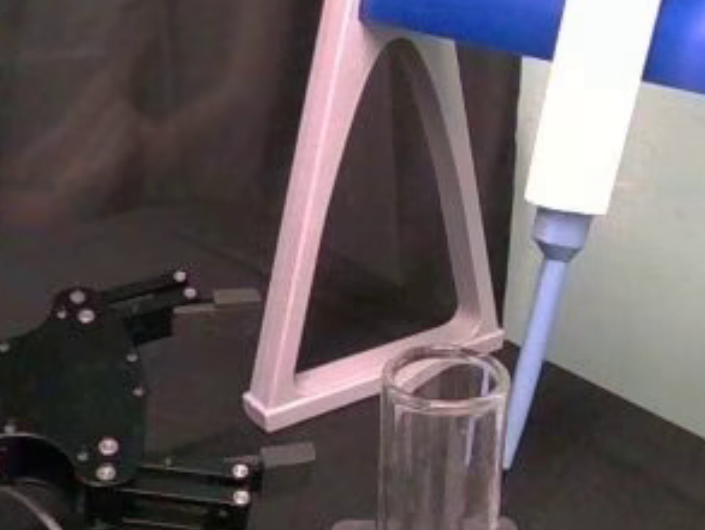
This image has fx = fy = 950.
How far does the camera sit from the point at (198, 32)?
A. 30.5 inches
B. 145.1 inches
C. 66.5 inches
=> A
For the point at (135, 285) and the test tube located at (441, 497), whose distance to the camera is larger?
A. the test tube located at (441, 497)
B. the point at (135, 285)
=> B
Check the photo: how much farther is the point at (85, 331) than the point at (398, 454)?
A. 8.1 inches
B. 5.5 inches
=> A
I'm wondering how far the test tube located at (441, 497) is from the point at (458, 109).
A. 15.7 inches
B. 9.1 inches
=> A
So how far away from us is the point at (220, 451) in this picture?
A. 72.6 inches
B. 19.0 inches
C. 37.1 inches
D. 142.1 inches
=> B
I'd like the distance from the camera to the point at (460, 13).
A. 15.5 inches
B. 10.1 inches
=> A
